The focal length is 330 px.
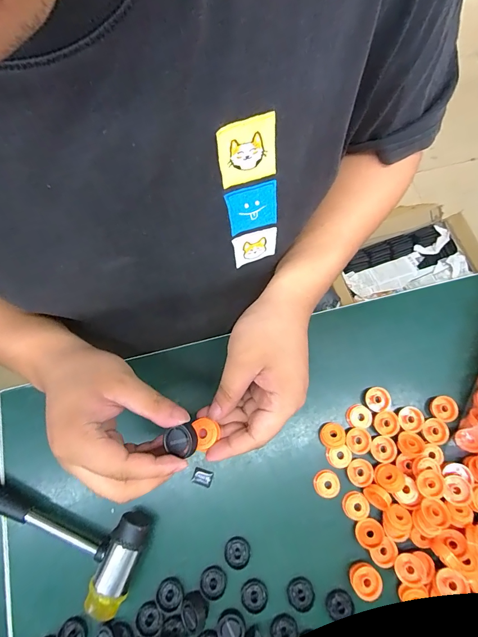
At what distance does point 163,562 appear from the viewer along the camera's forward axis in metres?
0.331

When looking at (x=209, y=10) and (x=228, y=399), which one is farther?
(x=228, y=399)

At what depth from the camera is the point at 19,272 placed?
234 millimetres

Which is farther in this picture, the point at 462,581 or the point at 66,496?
the point at 66,496

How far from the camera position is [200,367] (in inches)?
15.00

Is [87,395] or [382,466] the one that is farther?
[382,466]

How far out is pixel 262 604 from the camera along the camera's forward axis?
31.1 centimetres

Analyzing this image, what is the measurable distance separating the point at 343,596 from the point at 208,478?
163 millimetres

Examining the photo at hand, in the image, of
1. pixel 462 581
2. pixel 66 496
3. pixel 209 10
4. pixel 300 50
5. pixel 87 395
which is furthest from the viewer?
pixel 66 496

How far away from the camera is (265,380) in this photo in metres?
0.252

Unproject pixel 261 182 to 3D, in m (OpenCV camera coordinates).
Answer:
(0.015, -0.089, 0.219)

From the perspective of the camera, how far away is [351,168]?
30.6cm

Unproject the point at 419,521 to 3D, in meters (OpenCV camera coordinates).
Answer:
(0.167, 0.188, 0.310)

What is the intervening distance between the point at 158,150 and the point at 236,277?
13.4 cm

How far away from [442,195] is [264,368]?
144.4 centimetres

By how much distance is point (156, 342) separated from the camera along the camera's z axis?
365mm

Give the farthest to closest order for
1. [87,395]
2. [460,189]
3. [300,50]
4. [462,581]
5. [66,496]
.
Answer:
1. [460,189]
2. [66,496]
3. [462,581]
4. [87,395]
5. [300,50]

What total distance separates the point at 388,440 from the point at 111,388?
27.7cm

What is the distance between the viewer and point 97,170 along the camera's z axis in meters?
0.186

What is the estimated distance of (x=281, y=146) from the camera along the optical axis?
0.204m

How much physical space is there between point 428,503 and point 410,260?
868 mm

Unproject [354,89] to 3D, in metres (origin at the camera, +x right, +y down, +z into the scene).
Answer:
(0.070, -0.139, 0.202)

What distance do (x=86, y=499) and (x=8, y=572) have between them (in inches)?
3.63
